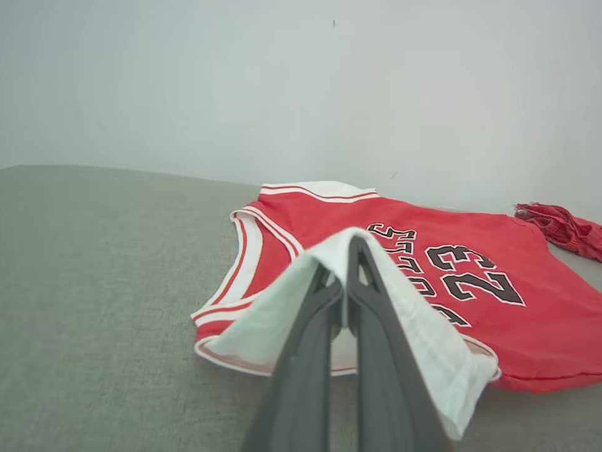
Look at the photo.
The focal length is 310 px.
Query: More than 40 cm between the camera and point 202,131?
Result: Yes
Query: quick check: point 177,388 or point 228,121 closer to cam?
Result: Point 177,388
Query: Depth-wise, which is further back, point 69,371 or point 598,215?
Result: Point 598,215
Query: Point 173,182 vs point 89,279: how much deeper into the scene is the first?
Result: About 16.2 cm
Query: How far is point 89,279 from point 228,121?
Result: About 39.0 cm
